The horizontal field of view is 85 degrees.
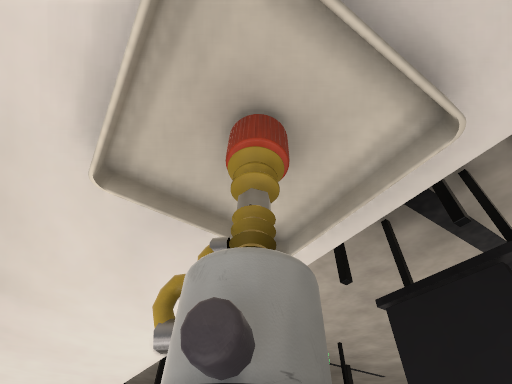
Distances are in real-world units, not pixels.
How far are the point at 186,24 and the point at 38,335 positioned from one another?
1.563 feet

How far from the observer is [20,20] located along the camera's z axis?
114 mm

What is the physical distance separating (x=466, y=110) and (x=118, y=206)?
0.210 m

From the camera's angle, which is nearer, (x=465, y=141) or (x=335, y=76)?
(x=335, y=76)

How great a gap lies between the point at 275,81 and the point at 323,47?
23 mm

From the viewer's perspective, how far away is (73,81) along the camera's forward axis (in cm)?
13.1

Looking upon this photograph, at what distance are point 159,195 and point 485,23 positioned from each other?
0.170 metres

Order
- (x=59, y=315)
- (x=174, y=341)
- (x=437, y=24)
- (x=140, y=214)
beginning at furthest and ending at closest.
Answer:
(x=59, y=315)
(x=140, y=214)
(x=437, y=24)
(x=174, y=341)

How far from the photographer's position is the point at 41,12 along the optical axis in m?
0.112

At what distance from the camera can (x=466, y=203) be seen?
49.42 inches

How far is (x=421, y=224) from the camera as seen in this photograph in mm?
1367

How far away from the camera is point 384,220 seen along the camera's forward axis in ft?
4.414

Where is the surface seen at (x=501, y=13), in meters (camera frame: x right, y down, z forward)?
(0.094, -0.068, 0.108)

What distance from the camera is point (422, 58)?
0.120 m

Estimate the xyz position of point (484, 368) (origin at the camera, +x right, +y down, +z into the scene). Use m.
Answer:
(0.534, 0.413, 0.658)

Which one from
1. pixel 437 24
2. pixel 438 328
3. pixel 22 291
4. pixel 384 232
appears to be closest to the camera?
pixel 437 24

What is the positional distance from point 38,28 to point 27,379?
780mm

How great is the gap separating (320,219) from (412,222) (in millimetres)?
1390

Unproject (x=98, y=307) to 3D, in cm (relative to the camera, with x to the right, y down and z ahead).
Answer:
(-17.8, 13.0, 31.7)

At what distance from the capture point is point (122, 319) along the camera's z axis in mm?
341

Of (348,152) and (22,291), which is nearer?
(348,152)

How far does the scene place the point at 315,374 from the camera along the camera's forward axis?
5.7 cm
